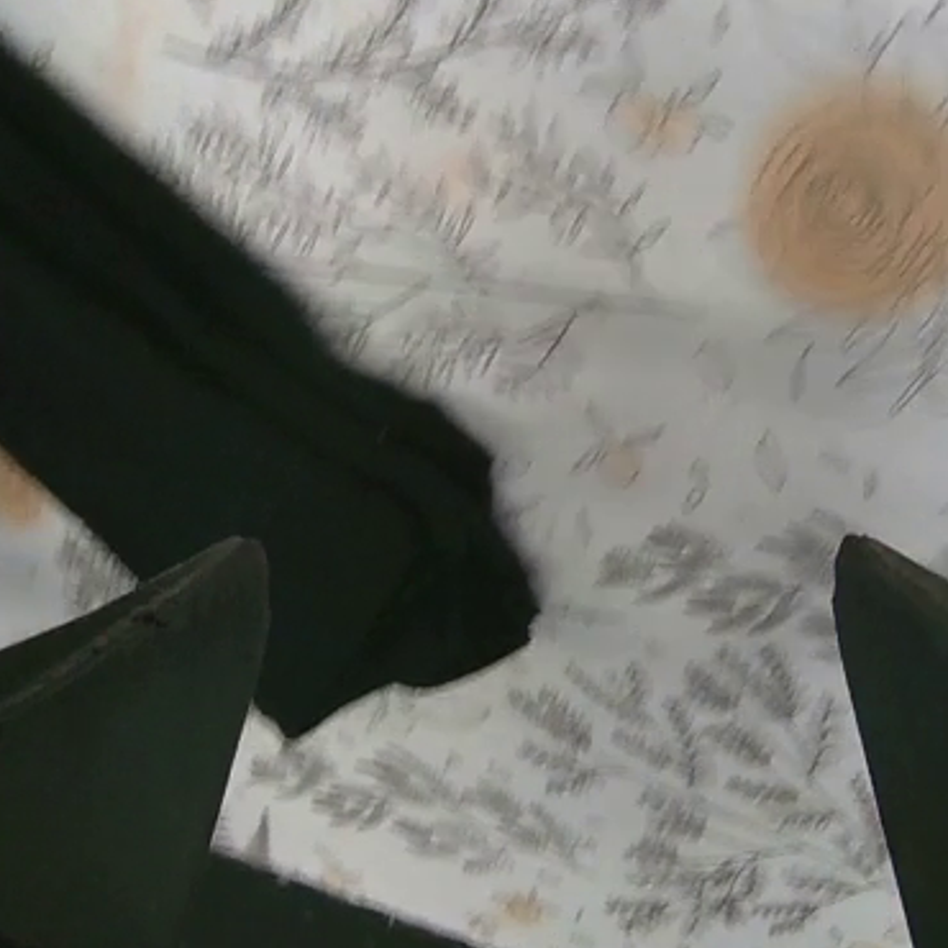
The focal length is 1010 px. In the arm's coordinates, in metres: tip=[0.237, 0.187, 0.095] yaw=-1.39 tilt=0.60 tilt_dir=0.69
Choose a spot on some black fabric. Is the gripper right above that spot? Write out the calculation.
Black fabric: at (14, 254)
Spot straight below the gripper: (673, 396)
Error right in the picture ≈ -0.169 m
Error up in the picture ≈ 0.024 m
Picture right, in the arm's axes = (cos(yaw), sin(yaw)) = (cos(-1.39), sin(-1.39)) = (0.180, -0.984)
Picture up, in the arm's axes = (-sin(yaw), cos(yaw)) = (0.984, 0.180)
Move = error right × picture right + error up × picture up = -0.169 × (0.180, -0.984) + 0.024 × (0.984, 0.180) = (-0.007, 0.171) m
Target = tip + move = (0.237, 0.187) + (-0.007, 0.171) = (0.230, 0.358) m
Length of the move = √((-0.007)² + 0.171²) = 0.171 m
Lined up (within 0.02 m)? 0.171 ≥ 0.02, so no
